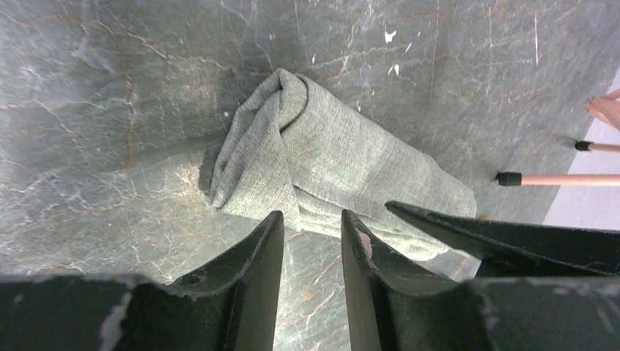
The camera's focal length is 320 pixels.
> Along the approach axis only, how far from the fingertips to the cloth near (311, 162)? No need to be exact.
5 centimeters
